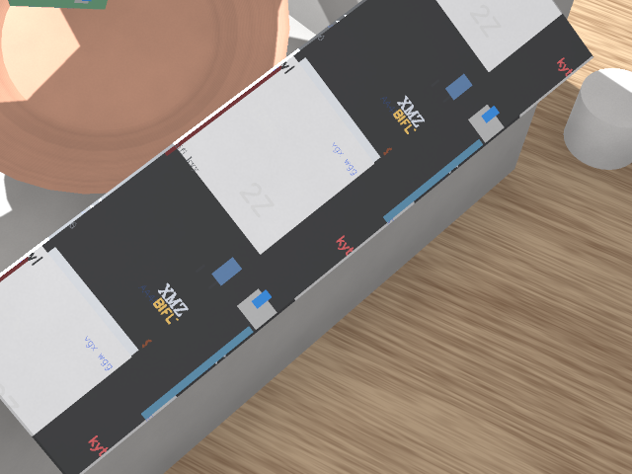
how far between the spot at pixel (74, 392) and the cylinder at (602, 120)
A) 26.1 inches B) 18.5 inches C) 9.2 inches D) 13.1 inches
D
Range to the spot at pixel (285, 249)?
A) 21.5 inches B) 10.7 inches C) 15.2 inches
B
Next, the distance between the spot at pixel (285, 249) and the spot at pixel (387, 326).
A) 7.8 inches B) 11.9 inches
A
